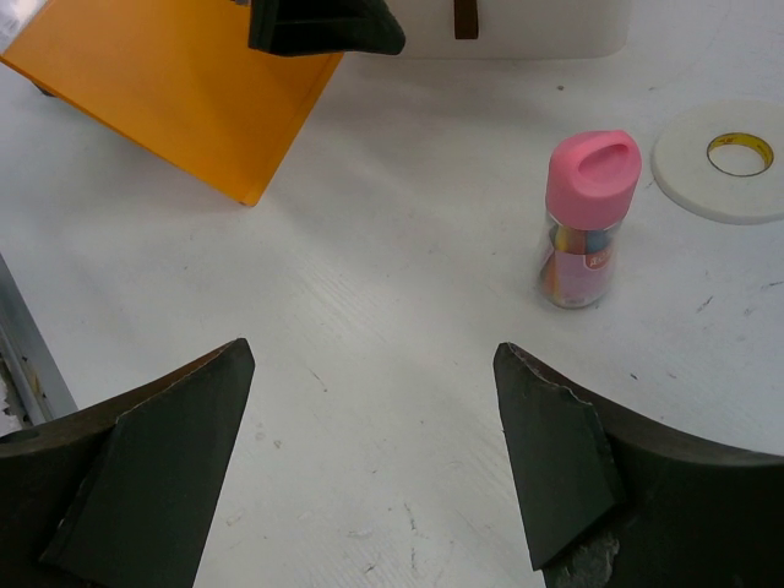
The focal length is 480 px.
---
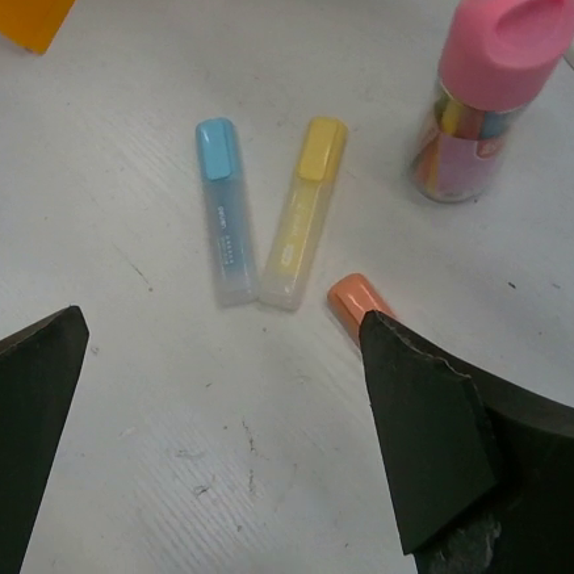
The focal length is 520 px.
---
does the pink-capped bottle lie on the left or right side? right
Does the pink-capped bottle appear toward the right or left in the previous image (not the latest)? right
